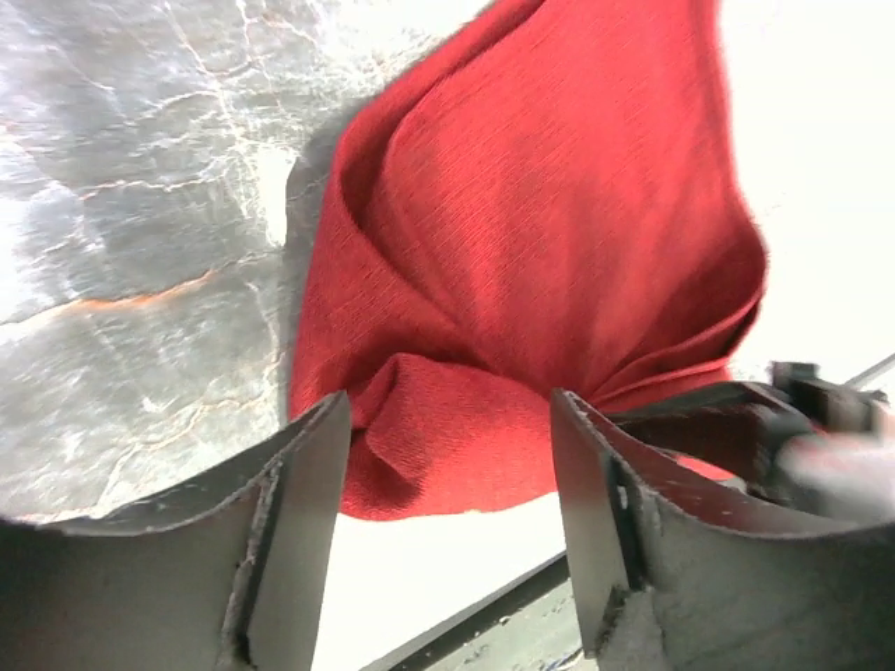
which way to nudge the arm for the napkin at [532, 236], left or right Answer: right
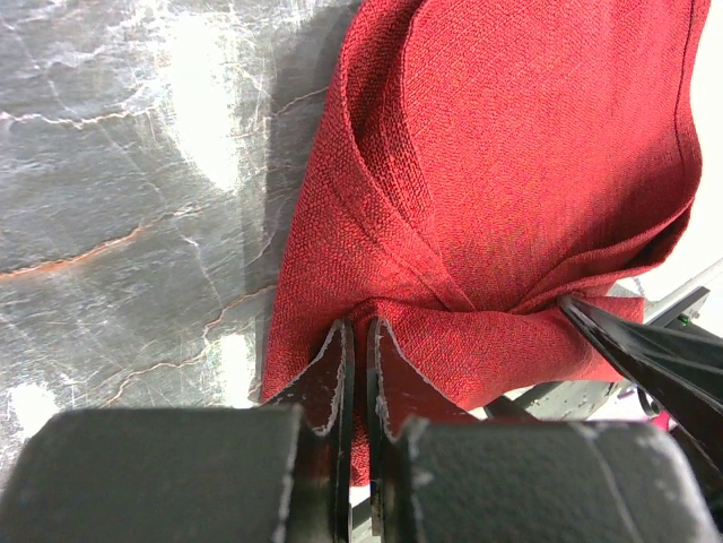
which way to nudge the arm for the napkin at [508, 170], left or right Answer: right
